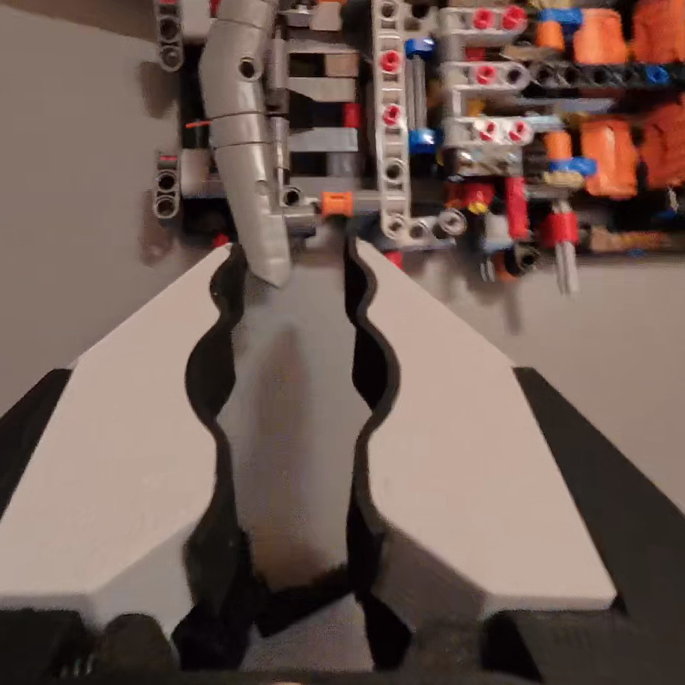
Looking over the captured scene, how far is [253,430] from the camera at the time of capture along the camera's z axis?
0.185 meters

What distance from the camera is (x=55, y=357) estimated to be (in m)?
0.180

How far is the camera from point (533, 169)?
0.566 feet

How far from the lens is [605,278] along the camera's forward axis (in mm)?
201

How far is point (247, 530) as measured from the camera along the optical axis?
0.182 metres
